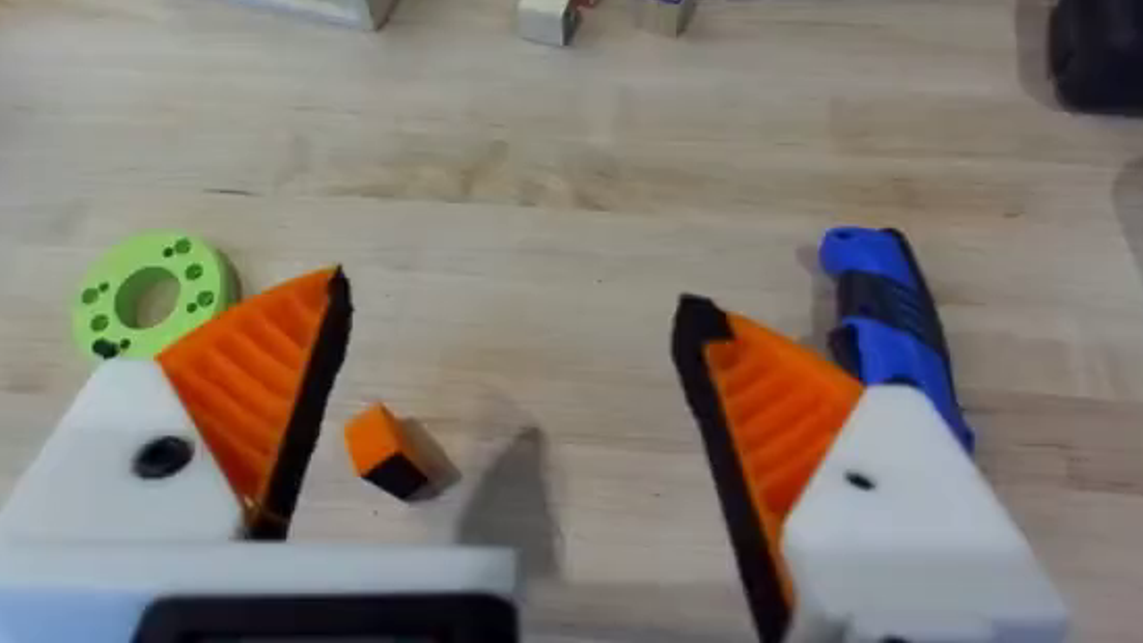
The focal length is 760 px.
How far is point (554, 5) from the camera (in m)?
0.474
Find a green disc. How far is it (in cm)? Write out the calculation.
Position in the image: (154, 260)
Endpoints: (76, 338), (215, 249)
Size in the image = √((215 − 76)² + (338 − 249)²) = 165 px
Real size ≈ 8.8 cm
Distance = focal length × real size / size in the image = 760 × 8.8 / 165 = 40.5 cm
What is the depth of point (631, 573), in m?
0.362
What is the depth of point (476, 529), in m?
0.376
